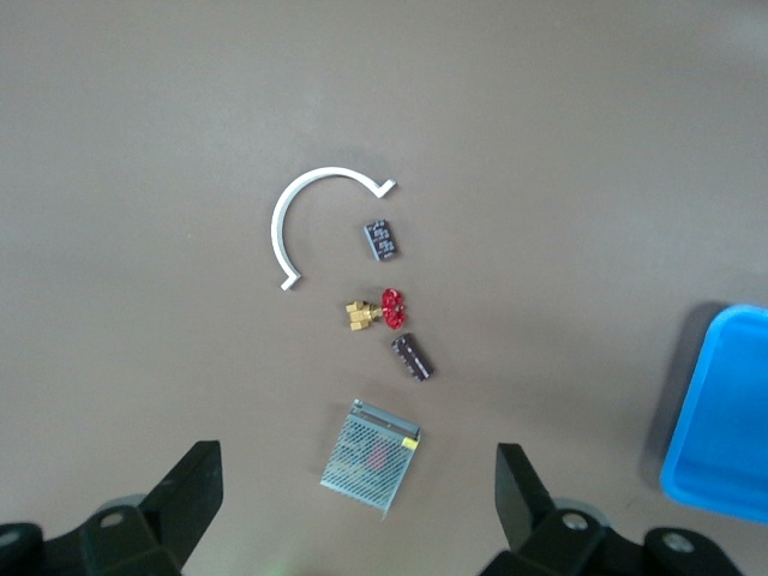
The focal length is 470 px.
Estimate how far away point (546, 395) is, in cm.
62.1
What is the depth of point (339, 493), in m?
0.67
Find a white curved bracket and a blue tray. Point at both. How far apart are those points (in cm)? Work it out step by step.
White curved bracket: pixel (324, 173), depth ≈ 59.1 cm
Blue tray: pixel (715, 465), depth ≈ 60.9 cm
Gap across the image ≈ 63.9 cm
Depth gap = 60.9 - 59.1 = 1.8 cm
Distance = √(gap across the image² + depth gap²) = √(63.9² + 1.8²) = 63.9 cm
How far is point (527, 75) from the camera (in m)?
0.57
